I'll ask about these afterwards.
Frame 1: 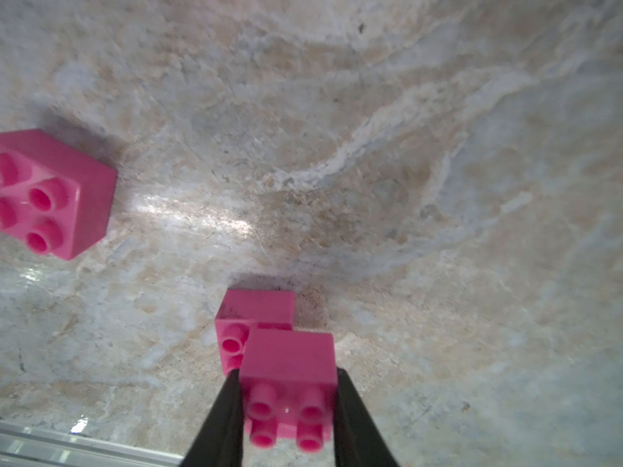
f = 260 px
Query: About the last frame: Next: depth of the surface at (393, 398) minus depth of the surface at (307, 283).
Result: about 3.1 centimetres
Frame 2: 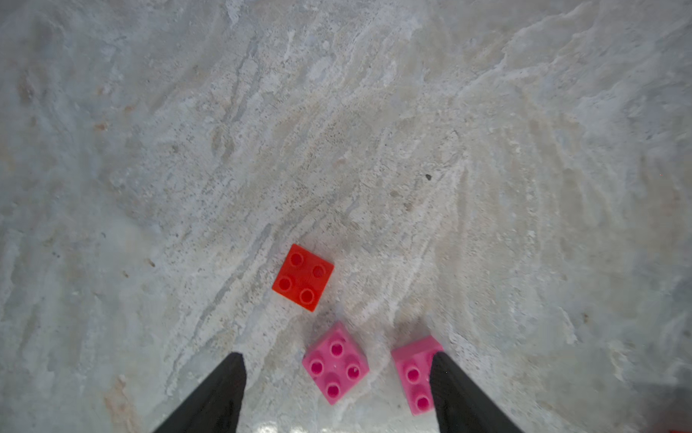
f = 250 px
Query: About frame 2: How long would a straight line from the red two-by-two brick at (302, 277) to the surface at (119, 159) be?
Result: about 17.1 centimetres
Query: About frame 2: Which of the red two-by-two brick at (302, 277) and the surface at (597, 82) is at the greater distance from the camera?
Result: the surface at (597, 82)
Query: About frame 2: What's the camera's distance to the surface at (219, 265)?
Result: about 18.5 centimetres
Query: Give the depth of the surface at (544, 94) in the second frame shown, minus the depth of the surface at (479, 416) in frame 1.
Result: 4.6 centimetres
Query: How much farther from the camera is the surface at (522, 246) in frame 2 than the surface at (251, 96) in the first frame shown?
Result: 9.9 centimetres
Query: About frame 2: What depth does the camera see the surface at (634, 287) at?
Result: about 18.4 centimetres
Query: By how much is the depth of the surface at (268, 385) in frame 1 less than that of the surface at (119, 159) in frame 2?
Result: 11.1 centimetres
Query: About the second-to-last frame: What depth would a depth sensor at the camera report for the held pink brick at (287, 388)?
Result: about 8.3 centimetres
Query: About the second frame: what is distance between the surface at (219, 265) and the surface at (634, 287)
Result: about 29.5 centimetres
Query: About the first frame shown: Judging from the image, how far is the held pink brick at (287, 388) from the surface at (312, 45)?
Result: about 10.1 centimetres
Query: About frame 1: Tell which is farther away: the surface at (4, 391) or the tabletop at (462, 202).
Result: the surface at (4, 391)
